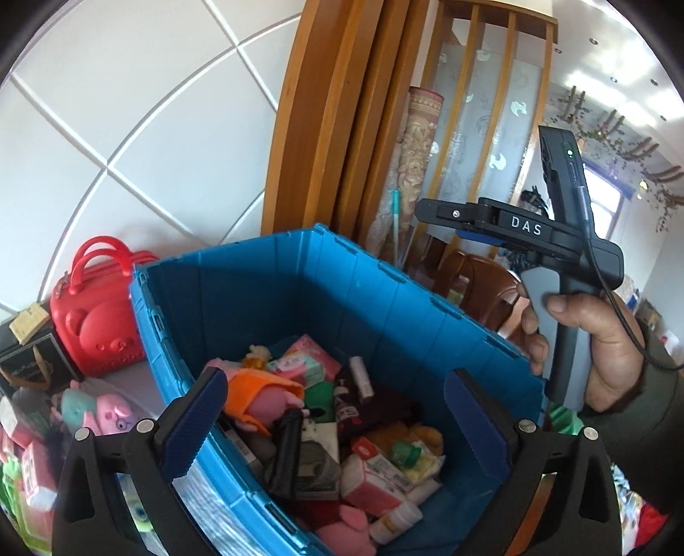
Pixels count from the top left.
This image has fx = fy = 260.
blue crate in frame: Yes
